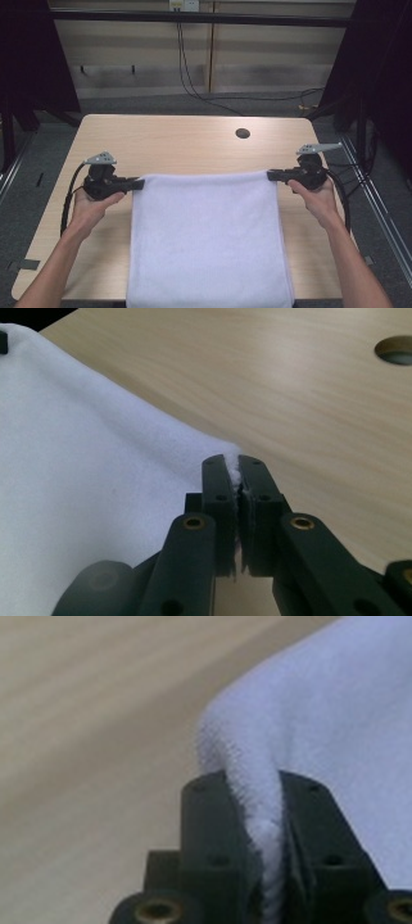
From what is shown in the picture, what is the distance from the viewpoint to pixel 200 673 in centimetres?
26.6

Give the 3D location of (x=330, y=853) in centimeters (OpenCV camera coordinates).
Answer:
(1.8, 1.2, 8.2)

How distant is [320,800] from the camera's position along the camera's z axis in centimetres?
9.7

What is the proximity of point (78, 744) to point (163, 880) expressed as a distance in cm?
14.4

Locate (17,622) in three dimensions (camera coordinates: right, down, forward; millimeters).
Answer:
(-84, -65, 256)

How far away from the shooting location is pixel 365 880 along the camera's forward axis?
3.05 inches

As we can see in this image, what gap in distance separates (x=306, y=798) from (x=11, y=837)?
0.407 feet

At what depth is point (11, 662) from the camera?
240mm

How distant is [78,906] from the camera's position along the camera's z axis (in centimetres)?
18.2

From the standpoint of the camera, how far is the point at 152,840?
0.669 ft

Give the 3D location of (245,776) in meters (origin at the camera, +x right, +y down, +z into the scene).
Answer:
(0.007, 0.001, 0.108)

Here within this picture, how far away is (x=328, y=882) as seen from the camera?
0.252 feet

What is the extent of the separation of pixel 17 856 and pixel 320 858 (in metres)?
0.133

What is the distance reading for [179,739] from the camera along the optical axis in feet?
0.776

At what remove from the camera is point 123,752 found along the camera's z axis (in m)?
0.225
